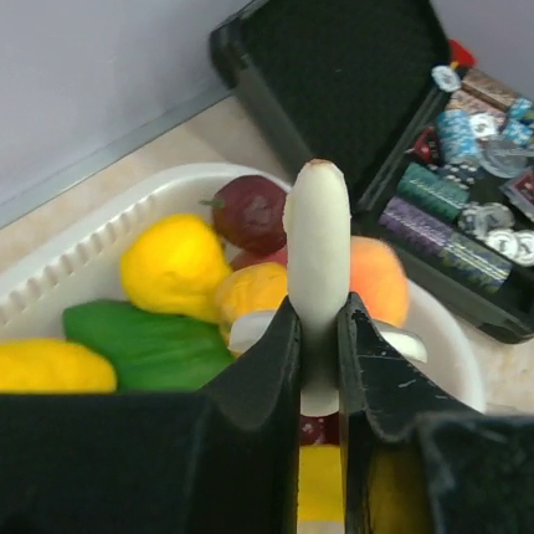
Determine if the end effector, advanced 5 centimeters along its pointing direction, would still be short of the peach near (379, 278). yes
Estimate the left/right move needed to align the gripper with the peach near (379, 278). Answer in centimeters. 3.5 centimeters right or so.
